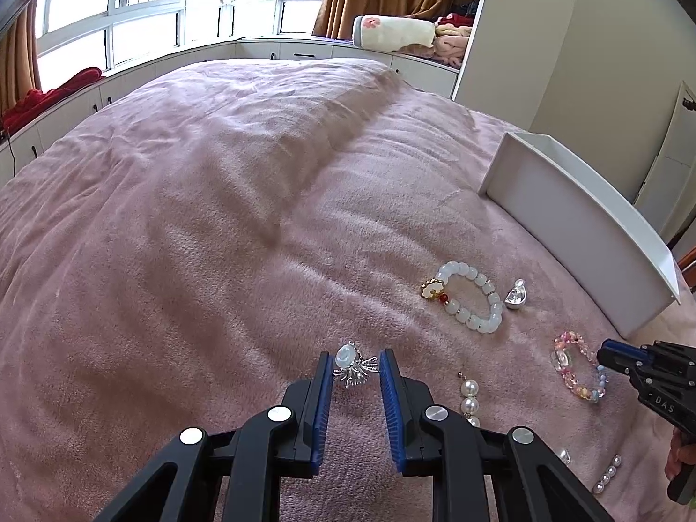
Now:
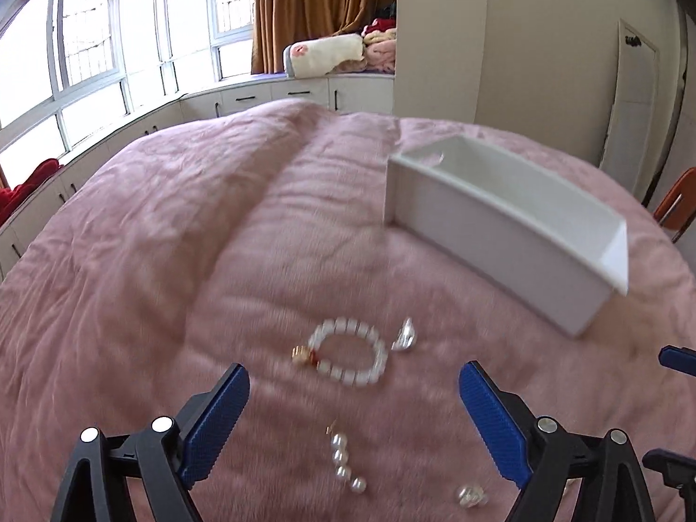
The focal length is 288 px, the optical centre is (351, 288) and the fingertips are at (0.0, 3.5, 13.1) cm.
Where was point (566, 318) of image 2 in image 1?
[620, 319]
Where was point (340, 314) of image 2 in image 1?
[461, 258]
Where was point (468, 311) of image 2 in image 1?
[558, 289]
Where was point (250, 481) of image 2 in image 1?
[374, 431]
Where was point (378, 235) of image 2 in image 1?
[477, 199]
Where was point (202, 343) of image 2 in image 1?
[305, 252]
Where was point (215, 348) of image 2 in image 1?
[326, 260]
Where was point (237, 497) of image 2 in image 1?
[356, 451]
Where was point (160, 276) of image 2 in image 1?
[251, 169]
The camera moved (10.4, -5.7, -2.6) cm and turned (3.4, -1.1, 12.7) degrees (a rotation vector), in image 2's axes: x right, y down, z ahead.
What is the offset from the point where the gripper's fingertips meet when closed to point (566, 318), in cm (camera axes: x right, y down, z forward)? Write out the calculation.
Match in image 1: (620, 319)
Lens distortion: too large to triangulate
Depth ≈ 24.9 cm
Right of the camera ≈ 23.5 cm
Down from the camera ≈ 3.3 cm
Offset = (right, down, depth) - fingertips = (23.5, 3.3, 24.9) - (0.0, 3.5, 13.1) = (23.5, -0.2, 11.8) cm
Between the fingers? no
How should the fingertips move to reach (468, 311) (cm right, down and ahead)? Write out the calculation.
Match in image 1: (558, 289)
Lens distortion: too large to triangulate
Depth ≈ 27.4 cm
Right of the camera ≈ 11.8 cm
Down from the camera ≈ 2.4 cm
Offset = (right, down, depth) - fingertips = (11.8, 2.4, 27.4) - (0.0, 3.5, 13.1) = (11.8, -1.1, 14.3) cm
Between the fingers? no
